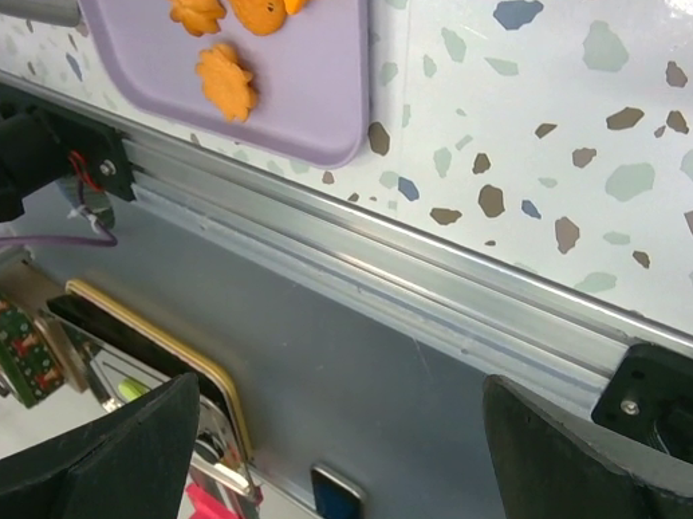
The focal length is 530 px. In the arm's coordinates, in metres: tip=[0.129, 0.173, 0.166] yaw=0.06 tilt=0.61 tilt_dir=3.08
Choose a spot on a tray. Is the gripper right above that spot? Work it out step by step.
Tray: pixel (311, 83)
Spot straight below the gripper: (542, 152)
Gap right in the picture ≈ -0.129 m
Gap up in the picture ≈ 0.004 m
Picture right, in the arm's axes = (cos(yaw), sin(yaw)) = (cos(0.06), sin(0.06)) = (0.998, 0.060)
Picture up, in the arm's axes = (-sin(yaw), cos(yaw)) = (-0.060, 0.998)
Move = gap right × picture right + gap up × picture up = -0.129 × (0.998, 0.060) + 0.004 × (-0.060, 0.998) = (-0.129, -0.004) m
Goal = tip + move = (0.129, 0.173) + (-0.129, -0.004) = (0.000, 0.169) m
Distance to move = √((-0.129)² + (-0.004)²) = 0.129 m
Lined up (within 0.02 m)? 0.129 ≥ 0.02, so no
